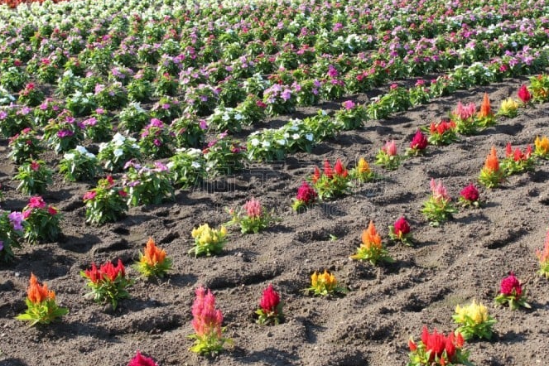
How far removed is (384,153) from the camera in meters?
7.81

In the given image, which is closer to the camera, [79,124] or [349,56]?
[79,124]

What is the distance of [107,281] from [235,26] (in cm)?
1059

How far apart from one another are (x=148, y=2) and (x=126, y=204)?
13937mm

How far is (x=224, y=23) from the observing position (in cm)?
1514

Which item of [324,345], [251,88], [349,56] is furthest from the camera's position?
[349,56]

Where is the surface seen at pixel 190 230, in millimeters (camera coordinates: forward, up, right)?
(6430, -439, -771)

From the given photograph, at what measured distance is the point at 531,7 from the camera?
17193 mm

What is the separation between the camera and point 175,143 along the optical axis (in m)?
8.72

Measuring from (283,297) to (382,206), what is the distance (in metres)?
1.92

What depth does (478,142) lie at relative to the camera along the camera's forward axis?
8472mm

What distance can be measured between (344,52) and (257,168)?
6.33 meters

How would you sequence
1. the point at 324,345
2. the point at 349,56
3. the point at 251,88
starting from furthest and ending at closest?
the point at 349,56
the point at 251,88
the point at 324,345

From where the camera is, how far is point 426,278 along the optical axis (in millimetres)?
5455

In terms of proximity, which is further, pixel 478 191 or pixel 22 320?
pixel 478 191

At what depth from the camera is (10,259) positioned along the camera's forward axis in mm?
5848

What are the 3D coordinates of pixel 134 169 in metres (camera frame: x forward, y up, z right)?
(7.01, 0.14, -1.40)

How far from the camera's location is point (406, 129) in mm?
9171

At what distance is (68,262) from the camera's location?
5896mm

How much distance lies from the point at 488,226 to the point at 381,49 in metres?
7.15

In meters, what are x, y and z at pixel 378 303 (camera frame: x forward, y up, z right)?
(5.15, -0.90, 0.78)

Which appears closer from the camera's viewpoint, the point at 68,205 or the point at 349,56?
the point at 68,205

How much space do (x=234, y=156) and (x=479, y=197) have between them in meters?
2.66
